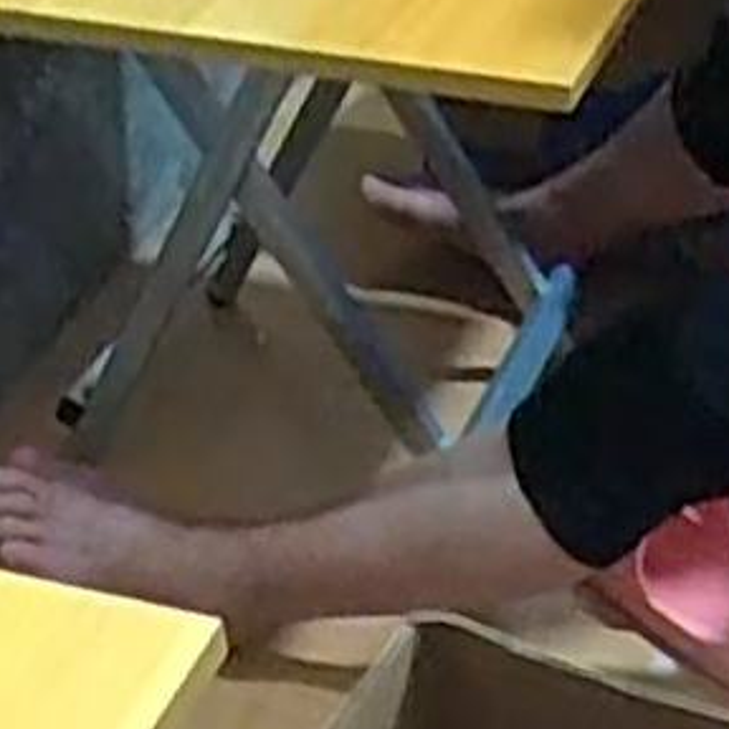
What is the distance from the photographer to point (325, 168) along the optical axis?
59.42 inches

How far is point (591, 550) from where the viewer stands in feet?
3.44

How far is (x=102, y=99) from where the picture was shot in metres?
1.51

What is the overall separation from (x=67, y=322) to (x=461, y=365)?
13.52 inches

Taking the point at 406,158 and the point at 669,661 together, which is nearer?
the point at 669,661

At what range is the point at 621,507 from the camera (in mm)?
1039

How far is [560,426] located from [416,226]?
46.0 centimetres

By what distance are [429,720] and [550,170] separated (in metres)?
0.67

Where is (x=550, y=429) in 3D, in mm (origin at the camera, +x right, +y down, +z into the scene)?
(114, 39, 1045)

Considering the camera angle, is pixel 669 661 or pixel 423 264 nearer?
pixel 669 661

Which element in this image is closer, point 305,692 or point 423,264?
point 305,692

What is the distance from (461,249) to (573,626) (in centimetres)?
40.2

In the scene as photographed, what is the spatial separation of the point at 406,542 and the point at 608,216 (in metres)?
0.45

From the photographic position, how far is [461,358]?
5.063ft

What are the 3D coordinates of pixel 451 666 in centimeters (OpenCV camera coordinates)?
(4.3, 14.7, 83.5)

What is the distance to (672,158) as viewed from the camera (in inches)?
54.08

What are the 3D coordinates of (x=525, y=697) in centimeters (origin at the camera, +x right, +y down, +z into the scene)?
(7.7, 16.0, 82.2)

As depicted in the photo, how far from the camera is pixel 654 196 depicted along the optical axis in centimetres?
141.0

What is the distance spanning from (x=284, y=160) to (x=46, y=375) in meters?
0.37

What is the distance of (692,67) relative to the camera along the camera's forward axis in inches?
51.06

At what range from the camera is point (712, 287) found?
149.0cm
